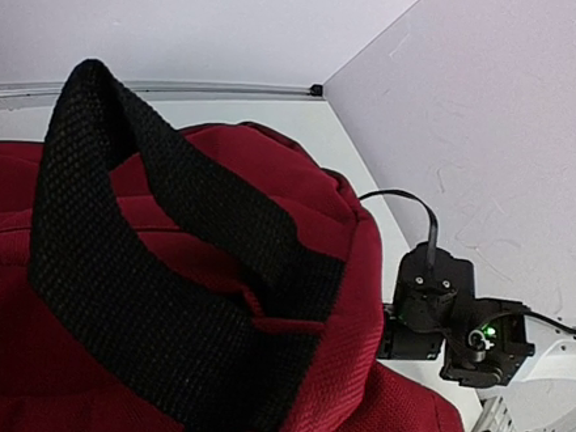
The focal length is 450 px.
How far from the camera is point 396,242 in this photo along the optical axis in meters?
0.82

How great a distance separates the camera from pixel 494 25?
27.27 inches

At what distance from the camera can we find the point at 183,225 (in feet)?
0.32

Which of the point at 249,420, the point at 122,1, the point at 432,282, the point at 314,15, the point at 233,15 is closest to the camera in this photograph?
the point at 249,420

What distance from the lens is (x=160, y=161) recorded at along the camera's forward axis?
9.5 centimetres

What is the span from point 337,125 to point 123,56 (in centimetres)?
46.9

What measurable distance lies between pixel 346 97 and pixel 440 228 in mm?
329

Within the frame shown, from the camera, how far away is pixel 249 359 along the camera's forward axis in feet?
0.29

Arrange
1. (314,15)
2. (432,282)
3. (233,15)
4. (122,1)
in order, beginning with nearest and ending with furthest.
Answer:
1. (432,282)
2. (122,1)
3. (233,15)
4. (314,15)

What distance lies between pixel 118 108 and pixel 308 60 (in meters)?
0.76

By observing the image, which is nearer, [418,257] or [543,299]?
[418,257]

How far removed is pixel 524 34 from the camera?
665 mm

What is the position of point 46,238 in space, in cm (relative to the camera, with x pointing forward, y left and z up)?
(7.4, 4.5, -0.4)

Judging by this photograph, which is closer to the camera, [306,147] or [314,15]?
[314,15]

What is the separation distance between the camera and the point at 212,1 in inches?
20.63

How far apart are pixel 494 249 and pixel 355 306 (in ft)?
2.54

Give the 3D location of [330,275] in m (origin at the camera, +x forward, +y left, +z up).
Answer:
(0.108, -0.010, -0.014)

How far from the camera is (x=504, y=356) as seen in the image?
368 mm

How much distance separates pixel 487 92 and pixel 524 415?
2.081ft

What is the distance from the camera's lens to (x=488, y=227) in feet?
2.55

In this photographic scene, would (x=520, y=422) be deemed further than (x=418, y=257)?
Yes

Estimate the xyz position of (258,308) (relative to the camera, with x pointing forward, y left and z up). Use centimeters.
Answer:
(10.4, 0.7, -2.2)

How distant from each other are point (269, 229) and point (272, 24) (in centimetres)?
60.7
